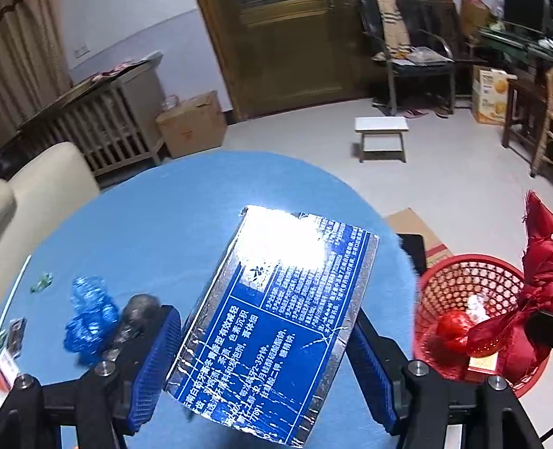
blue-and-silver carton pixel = (277, 318)
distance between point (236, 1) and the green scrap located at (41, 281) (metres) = 2.432
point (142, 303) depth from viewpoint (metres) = 0.342
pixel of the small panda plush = not visible
